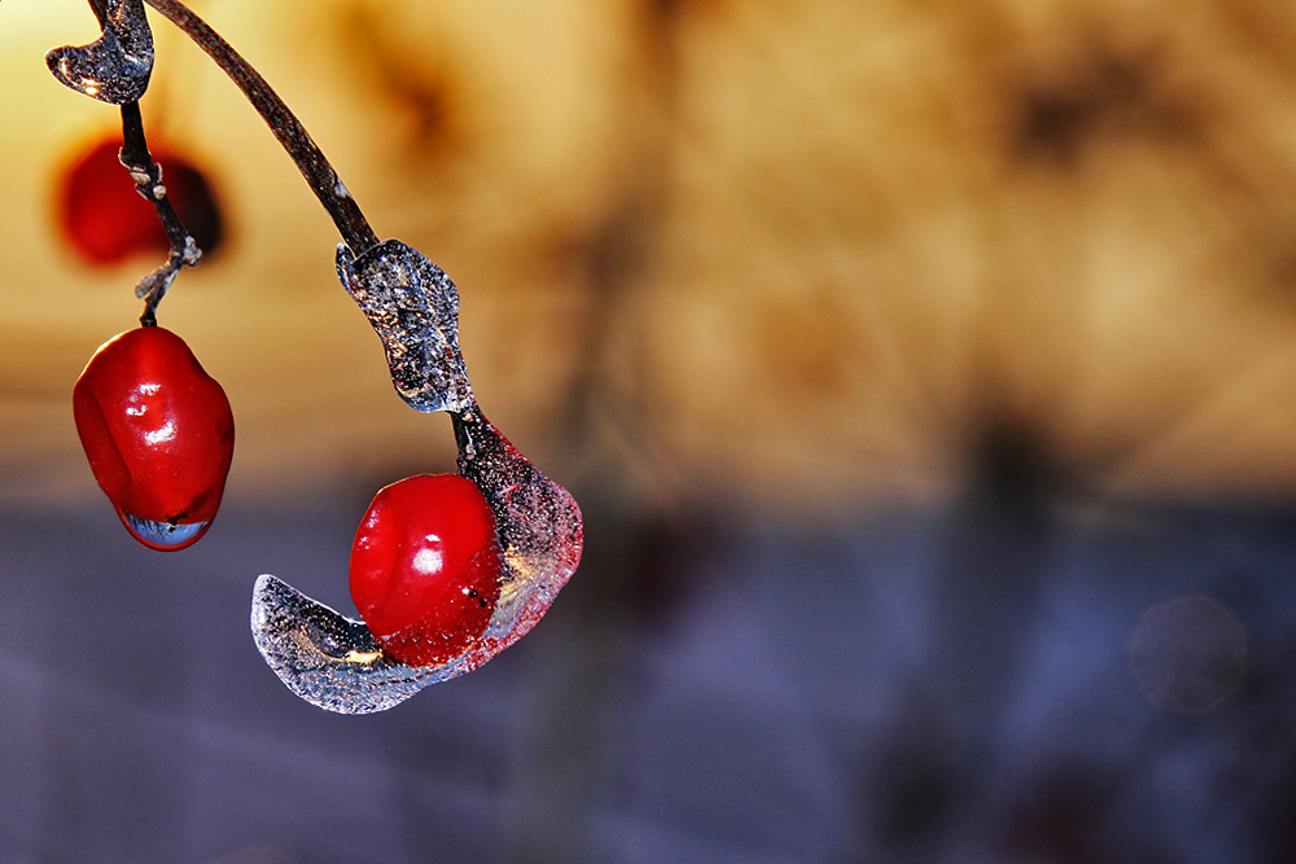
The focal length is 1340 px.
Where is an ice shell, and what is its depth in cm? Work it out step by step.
Pixel: (524, 599)
Opposite edges: (288, 687), (570, 495)
Size in pixels = √((570 − 288)² + (687 − 495)²) = 341 px
Real size ≈ 1.5 cm
Distance = focal length × real size / size in pixels = 1340 × 1.5 / 341 = 5.9 cm
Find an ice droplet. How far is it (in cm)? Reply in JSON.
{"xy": [163, 533], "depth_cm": 5.9}
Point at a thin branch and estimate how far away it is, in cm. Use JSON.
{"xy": [165, 214], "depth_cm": 5.7}
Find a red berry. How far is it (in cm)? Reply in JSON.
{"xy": [156, 435], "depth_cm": 5.8}
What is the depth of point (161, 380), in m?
0.058
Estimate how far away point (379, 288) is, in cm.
5.3
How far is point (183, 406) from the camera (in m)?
0.059
